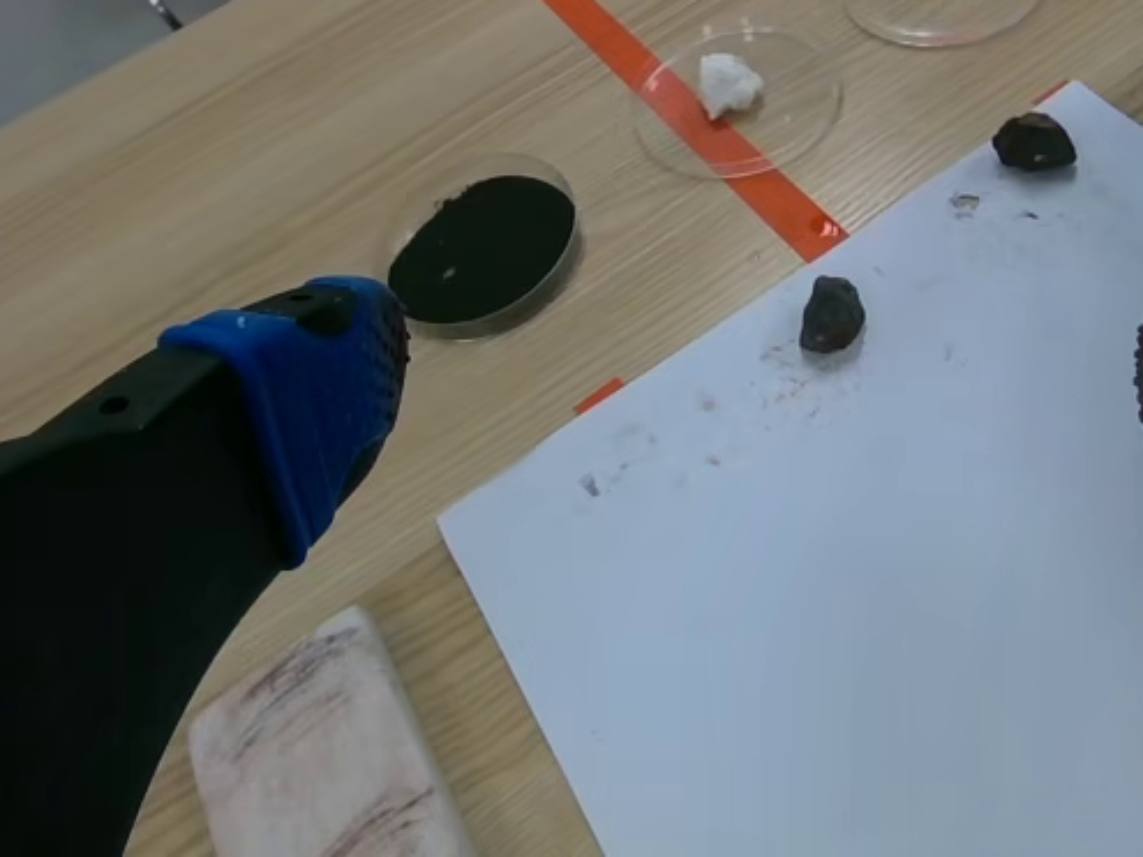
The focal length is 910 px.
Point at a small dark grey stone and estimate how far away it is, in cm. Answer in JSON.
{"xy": [834, 315], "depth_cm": 31.2}
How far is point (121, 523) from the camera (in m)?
0.071
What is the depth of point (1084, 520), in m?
0.270
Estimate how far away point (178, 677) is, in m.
0.078
